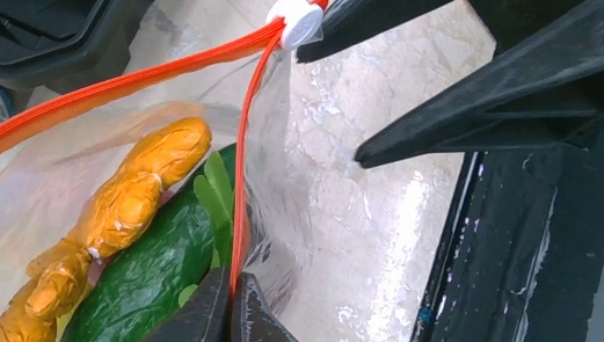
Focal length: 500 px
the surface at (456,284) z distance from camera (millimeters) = 387
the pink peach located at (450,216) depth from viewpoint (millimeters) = Not in this picture.
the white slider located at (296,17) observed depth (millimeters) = 146
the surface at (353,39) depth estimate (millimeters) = 190
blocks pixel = Not found.
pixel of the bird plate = Not in frame.
